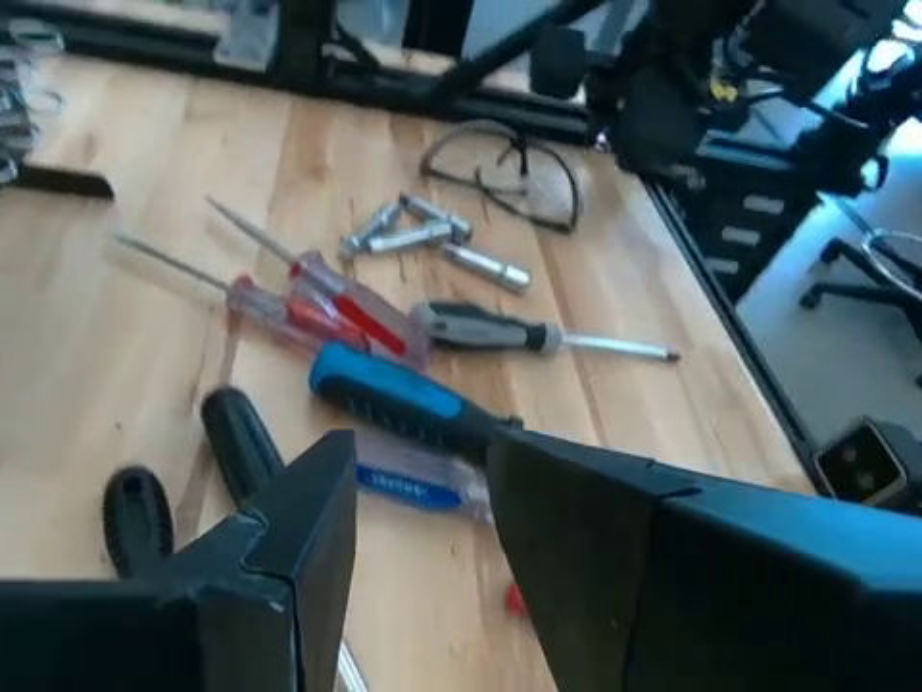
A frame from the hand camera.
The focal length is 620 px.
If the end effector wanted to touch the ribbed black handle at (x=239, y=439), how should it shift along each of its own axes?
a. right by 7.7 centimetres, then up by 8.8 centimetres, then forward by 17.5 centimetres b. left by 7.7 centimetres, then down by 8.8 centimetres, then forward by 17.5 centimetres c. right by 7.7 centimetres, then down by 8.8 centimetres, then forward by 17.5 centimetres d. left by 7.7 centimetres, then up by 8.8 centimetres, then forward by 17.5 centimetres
b
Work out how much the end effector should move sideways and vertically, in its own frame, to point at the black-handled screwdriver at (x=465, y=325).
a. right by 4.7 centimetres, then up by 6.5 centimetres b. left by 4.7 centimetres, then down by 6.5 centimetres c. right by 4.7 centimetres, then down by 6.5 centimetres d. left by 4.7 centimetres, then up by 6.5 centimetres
c
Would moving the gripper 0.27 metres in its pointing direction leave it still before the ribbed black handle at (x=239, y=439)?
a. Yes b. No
b
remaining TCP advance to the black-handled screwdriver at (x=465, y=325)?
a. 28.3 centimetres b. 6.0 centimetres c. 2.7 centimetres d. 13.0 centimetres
a
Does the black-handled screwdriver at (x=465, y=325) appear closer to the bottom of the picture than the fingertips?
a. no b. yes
a
